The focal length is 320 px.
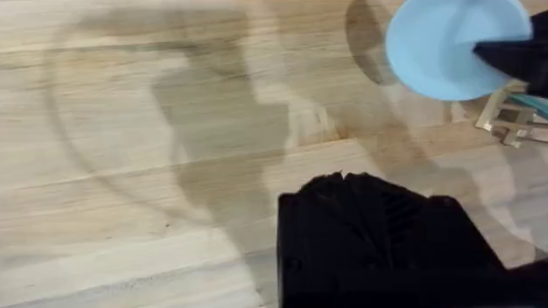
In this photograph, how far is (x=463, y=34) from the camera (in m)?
0.27

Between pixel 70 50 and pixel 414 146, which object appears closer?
pixel 70 50

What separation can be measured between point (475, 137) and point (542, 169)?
167 millimetres

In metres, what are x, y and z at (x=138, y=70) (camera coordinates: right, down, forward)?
(-0.146, -0.090, 0.342)

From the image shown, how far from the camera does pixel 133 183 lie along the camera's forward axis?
370mm

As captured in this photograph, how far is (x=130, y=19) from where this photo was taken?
329 mm

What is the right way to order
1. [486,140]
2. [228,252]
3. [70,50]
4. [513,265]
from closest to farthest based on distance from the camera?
[70,50] → [228,252] → [486,140] → [513,265]

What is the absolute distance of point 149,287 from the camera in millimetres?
406

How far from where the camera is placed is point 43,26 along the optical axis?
31.1cm

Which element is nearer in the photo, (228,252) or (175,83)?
(175,83)

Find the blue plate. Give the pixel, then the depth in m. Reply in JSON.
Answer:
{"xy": [444, 44], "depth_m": 0.284}

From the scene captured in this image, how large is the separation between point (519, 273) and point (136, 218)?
1.216 feet

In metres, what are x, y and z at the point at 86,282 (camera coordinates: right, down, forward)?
(-0.228, 0.157, 0.383)

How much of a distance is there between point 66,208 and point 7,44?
17.7 cm

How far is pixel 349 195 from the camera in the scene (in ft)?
0.56

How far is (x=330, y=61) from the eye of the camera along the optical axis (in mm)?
398

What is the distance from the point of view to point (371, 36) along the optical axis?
1.325 feet

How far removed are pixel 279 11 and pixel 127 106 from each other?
201 mm
